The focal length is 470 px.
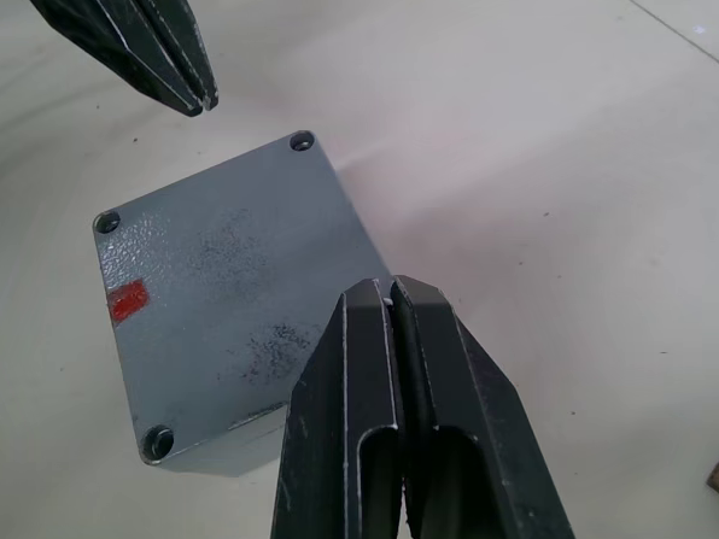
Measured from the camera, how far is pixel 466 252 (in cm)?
18.2

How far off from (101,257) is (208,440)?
0.064m

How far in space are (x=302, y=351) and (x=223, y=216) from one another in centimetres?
4.8

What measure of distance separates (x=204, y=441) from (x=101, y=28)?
0.095m

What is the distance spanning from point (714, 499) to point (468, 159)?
0.461ft

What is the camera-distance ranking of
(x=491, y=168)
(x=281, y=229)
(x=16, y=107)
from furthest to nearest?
1. (x=16, y=107)
2. (x=491, y=168)
3. (x=281, y=229)

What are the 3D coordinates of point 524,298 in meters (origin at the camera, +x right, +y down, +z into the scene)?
(0.059, 0.010, 0.171)

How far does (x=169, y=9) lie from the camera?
0.103 meters

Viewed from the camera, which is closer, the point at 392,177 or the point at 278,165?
the point at 278,165

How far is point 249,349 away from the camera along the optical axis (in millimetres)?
116

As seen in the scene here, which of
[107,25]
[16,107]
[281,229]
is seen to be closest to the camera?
[107,25]

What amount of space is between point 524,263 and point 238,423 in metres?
0.118

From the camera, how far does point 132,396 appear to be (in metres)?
0.115

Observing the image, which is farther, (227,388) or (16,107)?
(16,107)

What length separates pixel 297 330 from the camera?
0.117 m

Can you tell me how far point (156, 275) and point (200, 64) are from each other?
5.7 centimetres

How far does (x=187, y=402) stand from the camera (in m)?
0.112

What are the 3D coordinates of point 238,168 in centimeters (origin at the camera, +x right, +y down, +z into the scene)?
(-3.7, -3.1, 14.4)

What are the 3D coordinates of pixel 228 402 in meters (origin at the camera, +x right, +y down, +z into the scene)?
(-0.031, 0.031, 0.111)

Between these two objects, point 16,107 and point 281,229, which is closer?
point 281,229

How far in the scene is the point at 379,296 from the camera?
0.086 m

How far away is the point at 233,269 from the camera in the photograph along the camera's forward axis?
127 mm

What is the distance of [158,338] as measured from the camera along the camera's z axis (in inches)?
4.74
